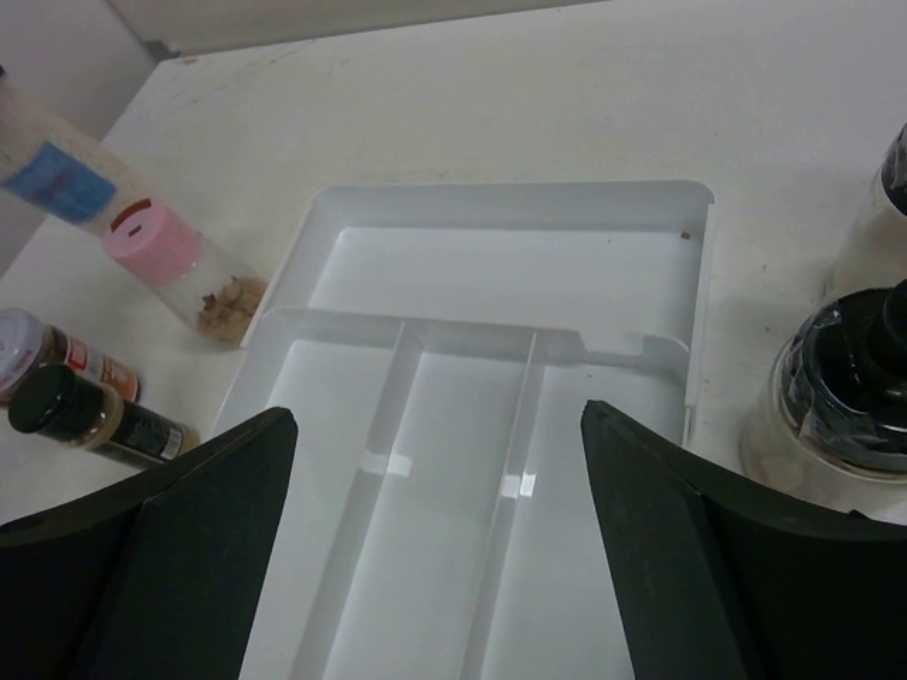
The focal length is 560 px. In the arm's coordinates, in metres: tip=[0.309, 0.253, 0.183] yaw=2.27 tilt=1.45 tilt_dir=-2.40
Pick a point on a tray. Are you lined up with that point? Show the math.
Tray: pixel (442, 325)
Spot straight below the gripper: (550, 546)
Error right in the image ~ -0.044 m
Error up in the image ~ 0.120 m
Image right, in the arm's axes = (cos(yaw), sin(yaw)) = (cos(2.27), sin(2.27)) = (-0.644, 0.765)
Image up, in the arm's axes = (-sin(yaw), cos(yaw)) = (-0.765, -0.644)
Move = error right * image right + error up * image up = -0.044 * (-0.644, 0.765) + 0.120 * (-0.765, -0.644) = (-0.063, -0.111) m
New position = tip + move = (0.309, 0.253) + (-0.063, -0.111) = (0.246, 0.142) m
Length of the move = sqrt((-0.063)**2 + (-0.111)**2) = 0.128 m
Lined up (within 0.02 m)? 0.128 >= 0.02, so no
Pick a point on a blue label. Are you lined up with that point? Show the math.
Blue label: pixel (54, 183)
Spot straight below the gripper: (550, 546)
Error right in the image ~ -0.265 m
Error up in the image ~ 0.208 m
Image right, in the arm's axes = (cos(yaw), sin(yaw)) = (cos(2.27), sin(2.27)) = (-0.644, 0.765)
Image up, in the arm's axes = (-sin(yaw), cos(yaw)) = (-0.765, -0.644)
Move = error right * image right + error up * image up = -0.265 * (-0.644, 0.765) + 0.208 * (-0.765, -0.644) = (0.012, -0.337) m
New position = tip + move = (0.309, 0.253) + (0.012, -0.337) = (0.321, -0.084) m
Length of the move = sqrt(0.012**2 + (-0.337)**2) = 0.337 m
Lined up (within 0.02 m)? 0.337 >= 0.02, so no
